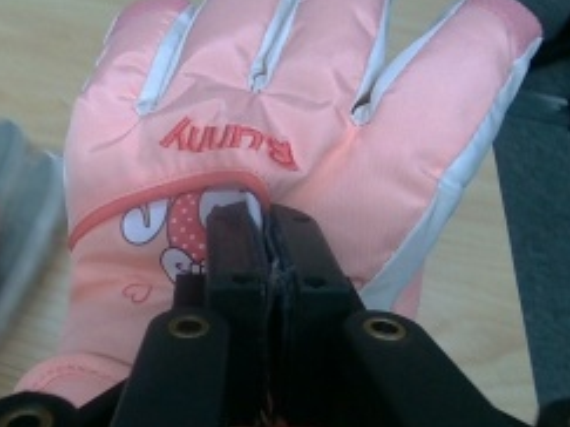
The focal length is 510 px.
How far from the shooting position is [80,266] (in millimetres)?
126

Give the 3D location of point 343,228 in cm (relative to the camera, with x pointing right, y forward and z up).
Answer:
(1.4, 12.9, -0.4)

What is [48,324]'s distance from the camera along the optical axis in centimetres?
23.0

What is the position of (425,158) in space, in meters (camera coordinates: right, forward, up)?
(0.034, 0.135, 0.014)

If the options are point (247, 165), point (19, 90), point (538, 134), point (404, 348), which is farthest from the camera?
point (538, 134)

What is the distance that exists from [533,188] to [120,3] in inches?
42.35

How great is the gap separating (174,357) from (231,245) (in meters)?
0.032

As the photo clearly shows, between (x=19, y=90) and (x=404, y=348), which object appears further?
(x=19, y=90)

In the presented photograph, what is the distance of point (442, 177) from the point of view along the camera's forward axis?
0.441 ft

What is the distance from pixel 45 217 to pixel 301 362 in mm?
191

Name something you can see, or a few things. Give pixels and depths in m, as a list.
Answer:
- pink glove (270, 95): 0.145 m

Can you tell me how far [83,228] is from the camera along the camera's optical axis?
12.8cm

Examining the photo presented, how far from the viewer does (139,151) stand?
13.5cm

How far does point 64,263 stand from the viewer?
248 mm

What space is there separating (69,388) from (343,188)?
80 mm

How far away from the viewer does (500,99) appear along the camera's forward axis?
14.8 cm

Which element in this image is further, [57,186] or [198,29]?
[57,186]

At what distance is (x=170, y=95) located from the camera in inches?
5.73
